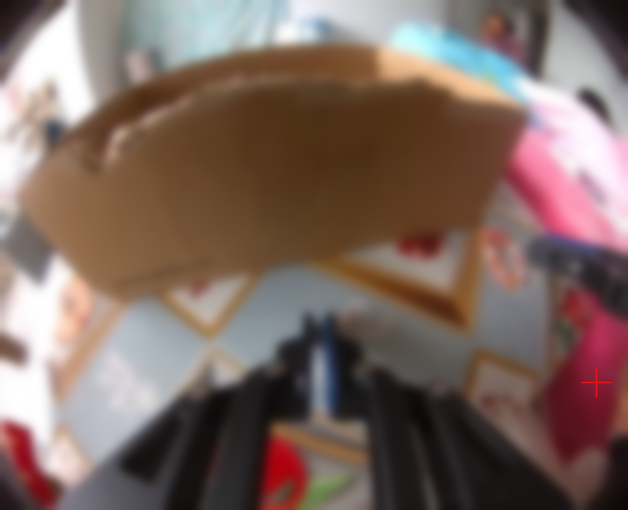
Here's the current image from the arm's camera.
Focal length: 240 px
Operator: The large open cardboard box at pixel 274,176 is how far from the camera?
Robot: Looking through the camera, the large open cardboard box at pixel 274,176 is about 9.4 centimetres away.
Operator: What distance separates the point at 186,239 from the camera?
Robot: The camera sees the point at 186,239 at a depth of 10.9 centimetres.
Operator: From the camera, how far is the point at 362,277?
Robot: The distance from the camera to the point at 362,277 is 14.8 centimetres.
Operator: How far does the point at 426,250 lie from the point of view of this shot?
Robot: From the viewpoint of this photo, the point at 426,250 is 16.0 centimetres away.
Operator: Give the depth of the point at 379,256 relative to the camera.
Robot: The estimated depth of the point at 379,256 from the camera is 15.6 centimetres.
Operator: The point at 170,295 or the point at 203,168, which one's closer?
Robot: Of the point at 203,168 and the point at 170,295, nearest the camera position is the point at 203,168.
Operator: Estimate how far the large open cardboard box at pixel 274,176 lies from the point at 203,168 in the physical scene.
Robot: The distance of the point at 203,168 from the large open cardboard box at pixel 274,176 is about 2.9 centimetres.
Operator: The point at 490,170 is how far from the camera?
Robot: The estimated depth of the point at 490,170 from the camera is 11.9 centimetres.
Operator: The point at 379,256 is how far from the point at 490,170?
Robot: Going straight from the point at 490,170 to the point at 379,256 covers 10.0 centimetres.
